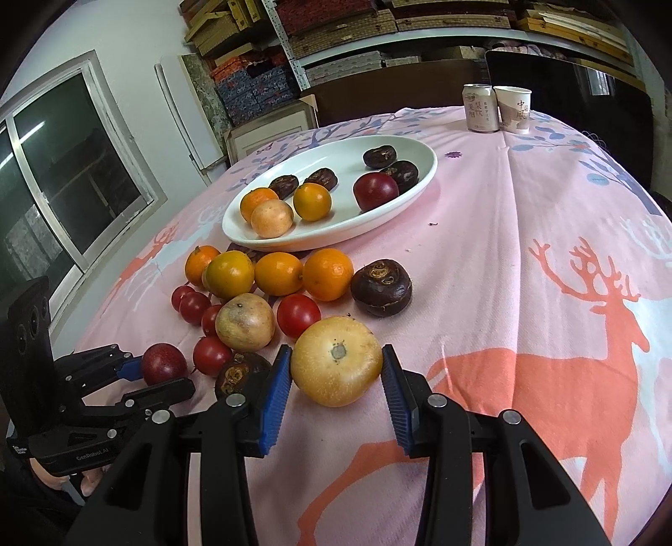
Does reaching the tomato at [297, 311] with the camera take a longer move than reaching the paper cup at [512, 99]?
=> no
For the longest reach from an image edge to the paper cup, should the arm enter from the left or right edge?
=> left
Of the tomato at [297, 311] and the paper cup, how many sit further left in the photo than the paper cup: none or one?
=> one
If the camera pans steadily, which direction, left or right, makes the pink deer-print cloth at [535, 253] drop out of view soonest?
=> left
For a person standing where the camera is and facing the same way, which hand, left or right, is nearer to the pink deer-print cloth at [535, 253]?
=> right
